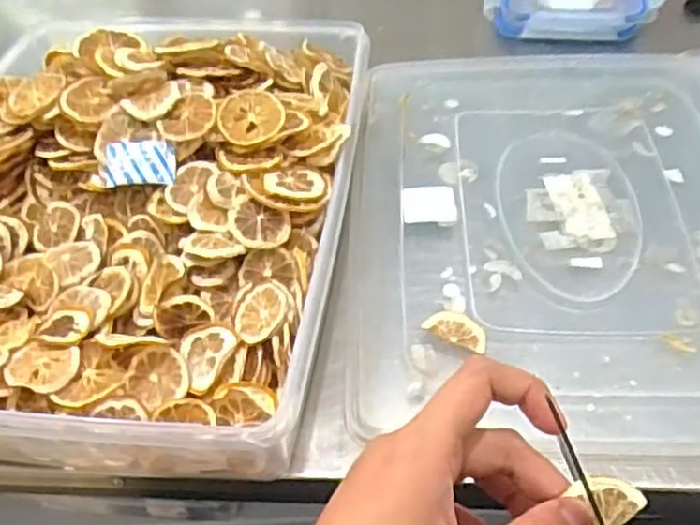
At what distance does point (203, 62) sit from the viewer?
492mm

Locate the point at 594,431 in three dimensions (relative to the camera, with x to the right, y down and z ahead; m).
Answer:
(0.127, 0.088, 0.368)

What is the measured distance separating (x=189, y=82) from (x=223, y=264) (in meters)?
0.137

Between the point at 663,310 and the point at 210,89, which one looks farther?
the point at 210,89

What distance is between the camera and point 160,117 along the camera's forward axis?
44.9 cm

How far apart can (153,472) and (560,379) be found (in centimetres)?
22.5

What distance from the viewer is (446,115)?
0.551 metres

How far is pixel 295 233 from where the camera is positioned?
423 millimetres

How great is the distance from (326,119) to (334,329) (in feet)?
0.454

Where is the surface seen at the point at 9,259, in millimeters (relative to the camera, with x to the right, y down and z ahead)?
(-225, -2, 456)

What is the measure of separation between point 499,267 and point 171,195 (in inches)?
8.32

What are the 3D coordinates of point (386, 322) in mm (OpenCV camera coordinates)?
(22, 35, 419)

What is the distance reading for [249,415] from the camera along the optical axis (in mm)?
359

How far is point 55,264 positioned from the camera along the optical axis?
435mm

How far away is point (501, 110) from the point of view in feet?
1.826

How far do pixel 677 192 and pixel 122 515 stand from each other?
1.629 ft

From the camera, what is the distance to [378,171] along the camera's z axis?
0.507 meters

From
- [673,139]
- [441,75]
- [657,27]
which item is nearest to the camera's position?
[673,139]

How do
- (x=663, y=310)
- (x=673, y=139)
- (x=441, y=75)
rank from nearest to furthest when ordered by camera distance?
(x=663, y=310)
(x=673, y=139)
(x=441, y=75)

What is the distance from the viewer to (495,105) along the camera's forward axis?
1.837 feet

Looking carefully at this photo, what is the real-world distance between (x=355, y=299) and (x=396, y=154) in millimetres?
137

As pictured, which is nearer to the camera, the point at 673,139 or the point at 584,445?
the point at 584,445

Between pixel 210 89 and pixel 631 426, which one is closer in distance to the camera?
pixel 631 426
